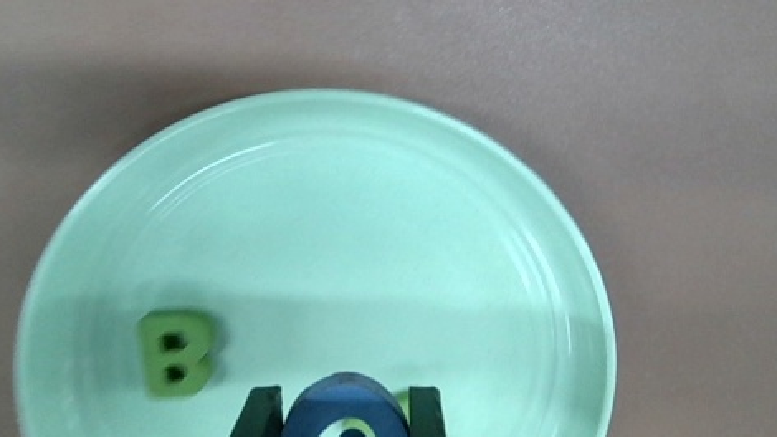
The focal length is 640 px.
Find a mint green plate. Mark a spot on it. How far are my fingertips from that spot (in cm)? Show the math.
Where the fingertips would meet: at (343, 421), depth ≈ 16.4 cm
Mint green plate: at (351, 230), depth ≈ 22.7 cm
Ahead = object depth − fingertip depth = 22.7 − 16.4 = 6.3 cm
Right of the fingertips ≈ -0.1 cm
Down from the fingertips ≈ -4.5 cm
Total distance = √(ahead² + right² + down²) = √(6.3² + (-0.1)² + (-4.5)²) = 7.7 cm
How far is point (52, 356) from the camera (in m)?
0.212
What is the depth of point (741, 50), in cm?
22.7
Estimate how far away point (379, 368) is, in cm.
23.7
